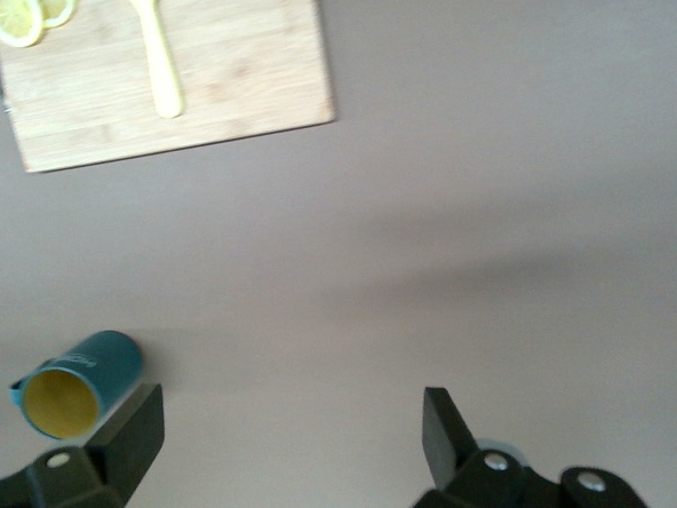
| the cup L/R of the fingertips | left |
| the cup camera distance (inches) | 18.6 |
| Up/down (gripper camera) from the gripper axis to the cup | down |
